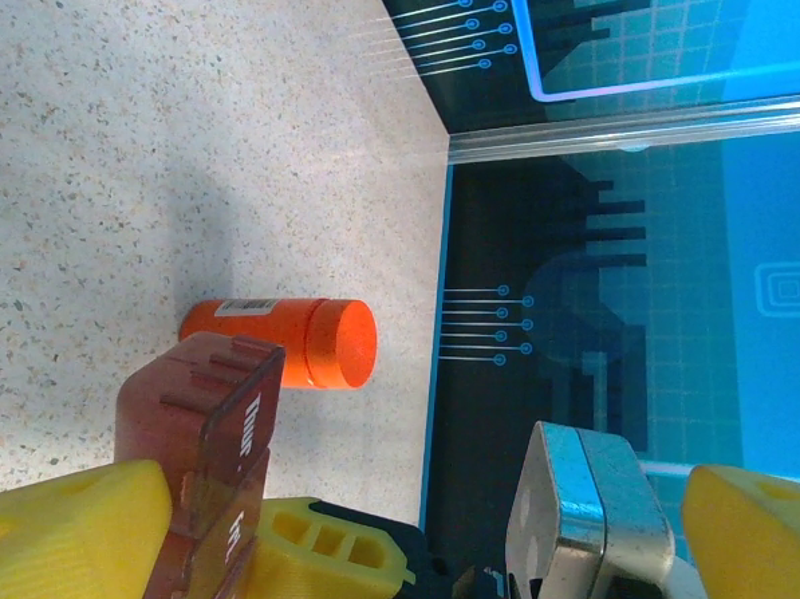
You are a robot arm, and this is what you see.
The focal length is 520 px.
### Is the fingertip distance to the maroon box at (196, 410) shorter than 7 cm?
Yes

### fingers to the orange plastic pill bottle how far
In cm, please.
19.0 cm

